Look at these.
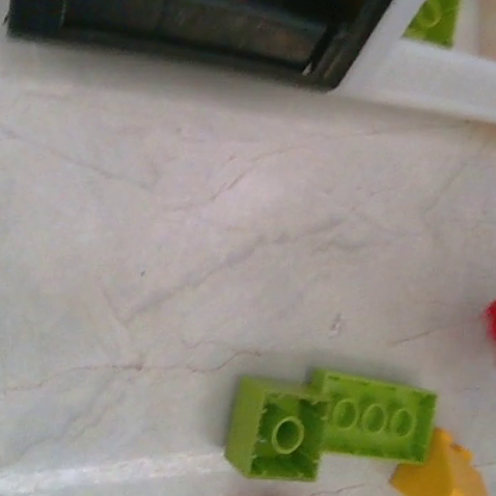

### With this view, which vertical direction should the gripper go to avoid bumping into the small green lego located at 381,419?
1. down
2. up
2.

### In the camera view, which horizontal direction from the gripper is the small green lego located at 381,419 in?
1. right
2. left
1.

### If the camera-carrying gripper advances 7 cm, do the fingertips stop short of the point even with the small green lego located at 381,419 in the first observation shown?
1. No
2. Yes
2.

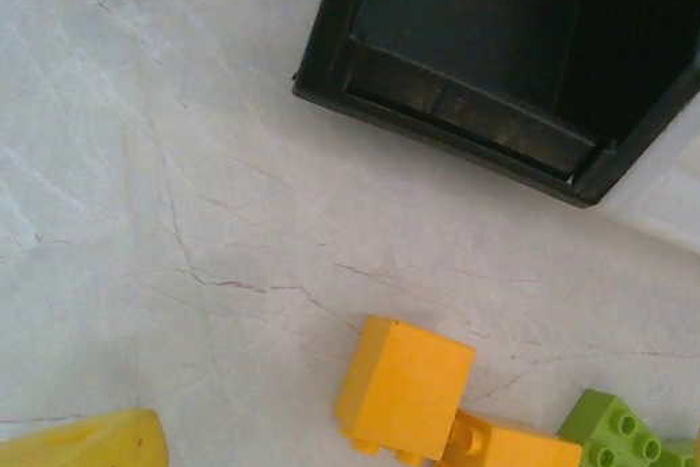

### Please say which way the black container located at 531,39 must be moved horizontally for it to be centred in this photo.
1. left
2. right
1.

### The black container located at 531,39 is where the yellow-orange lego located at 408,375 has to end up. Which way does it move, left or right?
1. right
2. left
1.

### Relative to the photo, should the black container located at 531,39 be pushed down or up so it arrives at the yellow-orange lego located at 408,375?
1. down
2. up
1.

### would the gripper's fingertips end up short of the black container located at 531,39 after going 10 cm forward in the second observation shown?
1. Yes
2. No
1.

